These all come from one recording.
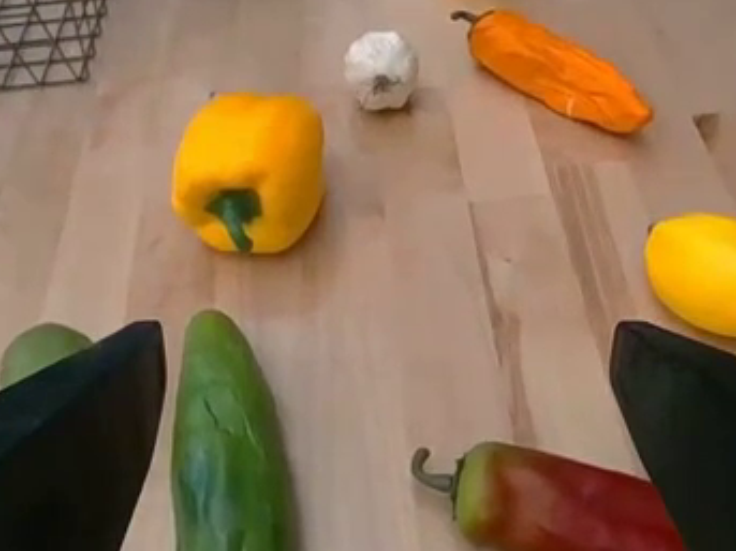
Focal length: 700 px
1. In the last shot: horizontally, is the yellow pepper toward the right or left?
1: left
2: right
1
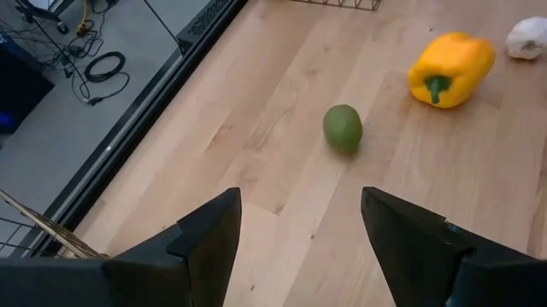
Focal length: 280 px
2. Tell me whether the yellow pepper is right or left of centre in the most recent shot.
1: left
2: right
2
